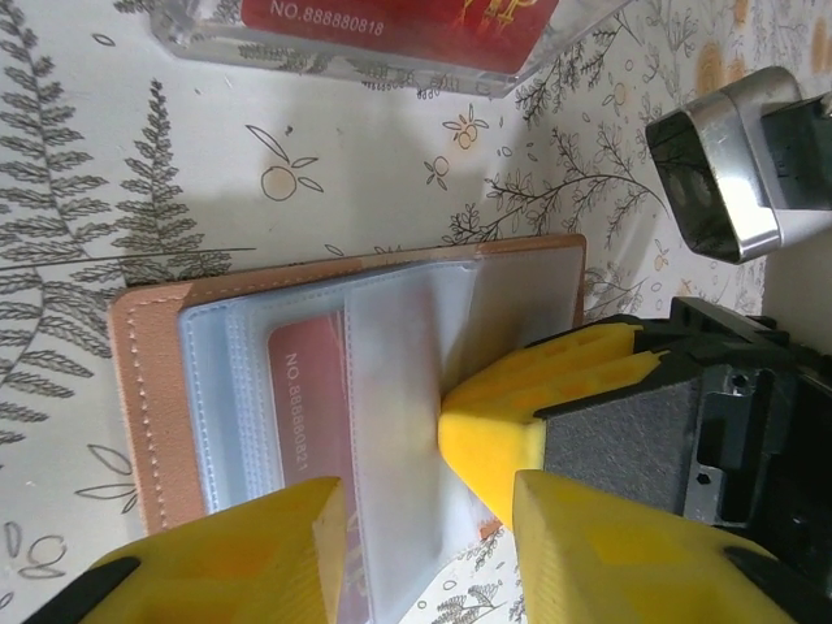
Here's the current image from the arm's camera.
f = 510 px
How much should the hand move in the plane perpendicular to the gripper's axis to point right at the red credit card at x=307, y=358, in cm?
Left 2.7 centimeters; up 1.3 centimeters
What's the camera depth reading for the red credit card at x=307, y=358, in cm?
11.4 centimeters
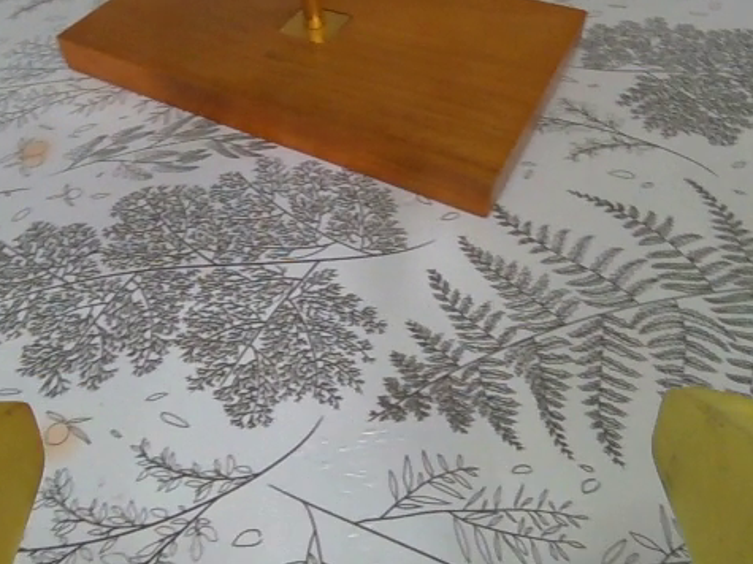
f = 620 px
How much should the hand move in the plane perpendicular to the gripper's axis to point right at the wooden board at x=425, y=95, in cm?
Right 3.3 centimeters; up 0.4 centimeters
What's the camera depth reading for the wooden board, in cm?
24.1 centimeters
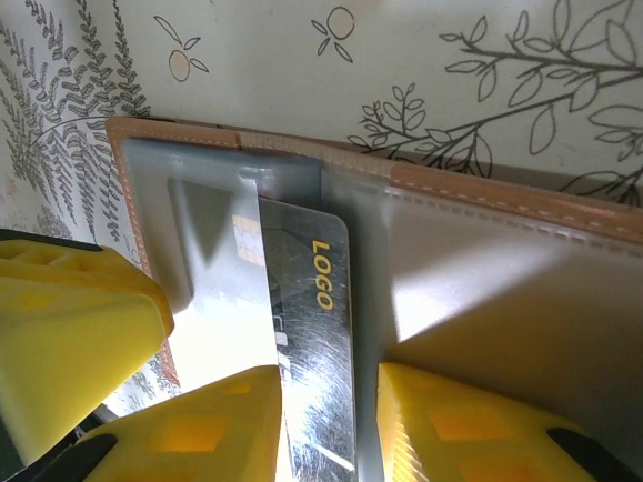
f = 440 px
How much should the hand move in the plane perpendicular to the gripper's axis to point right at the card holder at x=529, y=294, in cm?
Right 3.2 centimeters; up 3.1 centimeters
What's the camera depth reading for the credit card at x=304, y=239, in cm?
8.8 centimeters
